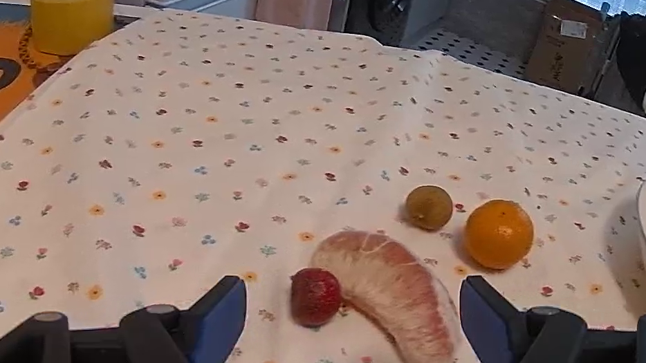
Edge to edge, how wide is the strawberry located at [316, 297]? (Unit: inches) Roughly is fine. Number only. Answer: 1
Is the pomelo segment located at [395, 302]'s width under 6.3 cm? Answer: yes
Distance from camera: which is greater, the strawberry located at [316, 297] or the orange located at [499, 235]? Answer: orange
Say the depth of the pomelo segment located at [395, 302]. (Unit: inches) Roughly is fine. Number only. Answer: 9
